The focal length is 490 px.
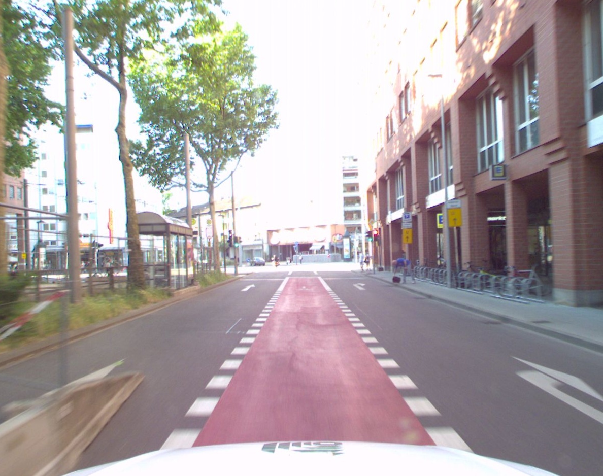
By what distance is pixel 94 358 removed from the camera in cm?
727

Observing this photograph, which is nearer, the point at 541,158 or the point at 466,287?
the point at 541,158

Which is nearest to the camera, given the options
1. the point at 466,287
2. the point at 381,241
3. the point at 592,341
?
the point at 592,341

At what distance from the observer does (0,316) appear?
856 cm

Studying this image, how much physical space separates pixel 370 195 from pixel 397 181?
1121 cm

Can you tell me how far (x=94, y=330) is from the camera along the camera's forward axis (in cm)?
1007

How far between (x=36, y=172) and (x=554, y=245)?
83.4 m

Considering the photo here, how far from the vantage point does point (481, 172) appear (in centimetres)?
1889

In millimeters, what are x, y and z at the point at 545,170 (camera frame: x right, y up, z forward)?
(7034, 1901, 14350)

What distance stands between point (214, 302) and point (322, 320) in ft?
17.9

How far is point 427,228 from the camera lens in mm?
27076

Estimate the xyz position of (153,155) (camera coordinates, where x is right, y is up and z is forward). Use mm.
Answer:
(-10375, 5701, 34678)

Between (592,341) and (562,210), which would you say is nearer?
(592,341)

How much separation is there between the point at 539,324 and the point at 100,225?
78.7 meters

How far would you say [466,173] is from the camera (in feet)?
64.7

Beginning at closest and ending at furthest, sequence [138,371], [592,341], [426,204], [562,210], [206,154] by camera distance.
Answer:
1. [138,371]
2. [592,341]
3. [562,210]
4. [426,204]
5. [206,154]

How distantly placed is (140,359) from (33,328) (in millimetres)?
3188

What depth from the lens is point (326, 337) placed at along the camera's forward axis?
29.9ft

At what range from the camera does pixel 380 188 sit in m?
40.5

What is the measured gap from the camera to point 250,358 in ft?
23.8

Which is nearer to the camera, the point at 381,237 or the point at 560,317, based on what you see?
the point at 560,317

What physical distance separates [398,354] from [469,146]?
14.4m

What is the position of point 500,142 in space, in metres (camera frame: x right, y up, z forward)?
(7.09, 3.32, 17.70)
